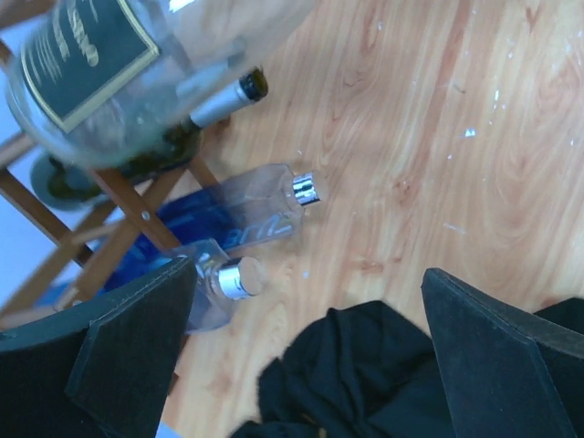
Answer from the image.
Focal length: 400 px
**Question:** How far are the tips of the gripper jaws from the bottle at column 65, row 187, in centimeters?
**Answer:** 37.4 centimeters

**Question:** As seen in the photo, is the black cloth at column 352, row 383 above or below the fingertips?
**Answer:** below

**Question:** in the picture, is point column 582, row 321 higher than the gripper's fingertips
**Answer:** no

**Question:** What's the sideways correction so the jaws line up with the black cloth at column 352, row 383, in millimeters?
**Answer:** right: 39 millimeters

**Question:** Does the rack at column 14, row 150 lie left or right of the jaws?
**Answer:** left

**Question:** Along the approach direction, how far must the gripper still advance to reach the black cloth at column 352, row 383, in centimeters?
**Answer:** 3.7 centimeters

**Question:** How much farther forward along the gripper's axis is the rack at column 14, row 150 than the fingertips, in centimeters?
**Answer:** 19.6 centimeters

